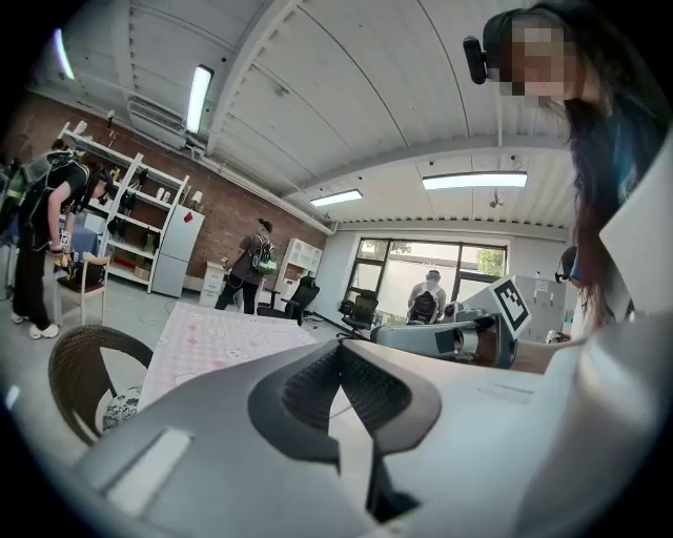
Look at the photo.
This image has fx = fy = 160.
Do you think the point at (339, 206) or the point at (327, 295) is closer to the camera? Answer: The point at (339, 206)
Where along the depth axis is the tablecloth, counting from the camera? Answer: 0.52 m
